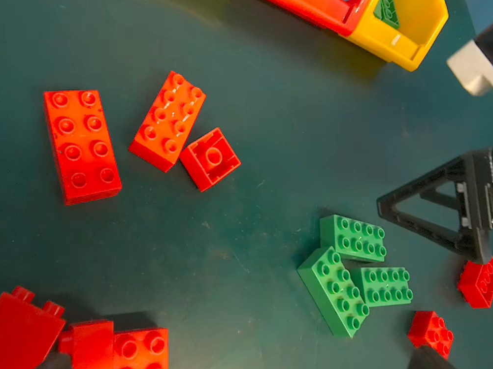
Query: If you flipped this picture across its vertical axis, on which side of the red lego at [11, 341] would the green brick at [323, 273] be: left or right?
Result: Left
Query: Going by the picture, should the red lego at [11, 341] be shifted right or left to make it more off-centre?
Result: Left
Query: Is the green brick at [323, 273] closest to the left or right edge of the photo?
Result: Right
